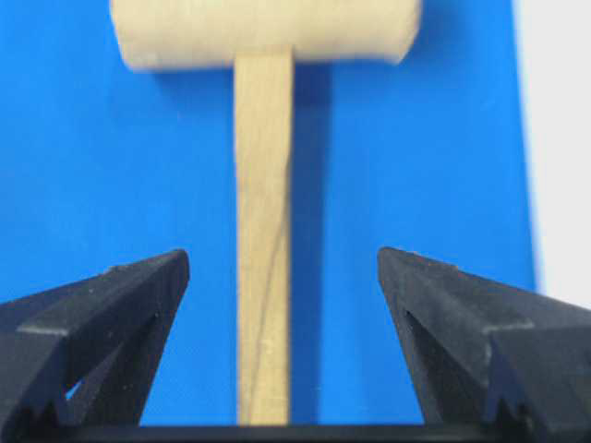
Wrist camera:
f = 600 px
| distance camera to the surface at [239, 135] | 9.1 inches. |
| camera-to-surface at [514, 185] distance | 9.3 inches. |
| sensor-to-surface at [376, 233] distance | 9.4 inches. |
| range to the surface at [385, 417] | 8.8 inches. |
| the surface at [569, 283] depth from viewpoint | 8.8 inches. |
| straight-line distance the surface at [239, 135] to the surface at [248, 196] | 0.9 inches. |
